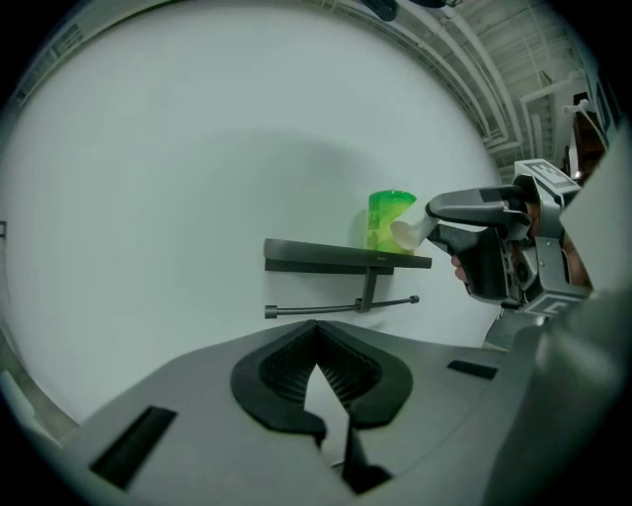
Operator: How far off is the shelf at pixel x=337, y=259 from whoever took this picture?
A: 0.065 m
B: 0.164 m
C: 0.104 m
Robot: B
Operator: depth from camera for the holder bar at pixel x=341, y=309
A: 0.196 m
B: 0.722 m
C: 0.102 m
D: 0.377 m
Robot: A
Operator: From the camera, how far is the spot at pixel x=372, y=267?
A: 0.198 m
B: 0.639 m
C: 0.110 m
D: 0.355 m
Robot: A
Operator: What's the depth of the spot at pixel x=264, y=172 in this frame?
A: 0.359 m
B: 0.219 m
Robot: B
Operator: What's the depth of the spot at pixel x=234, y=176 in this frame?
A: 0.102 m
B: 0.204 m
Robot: B
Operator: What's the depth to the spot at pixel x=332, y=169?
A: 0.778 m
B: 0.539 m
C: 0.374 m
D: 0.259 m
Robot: D
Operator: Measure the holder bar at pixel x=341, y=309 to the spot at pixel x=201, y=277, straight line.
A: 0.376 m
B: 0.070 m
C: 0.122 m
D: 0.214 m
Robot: D
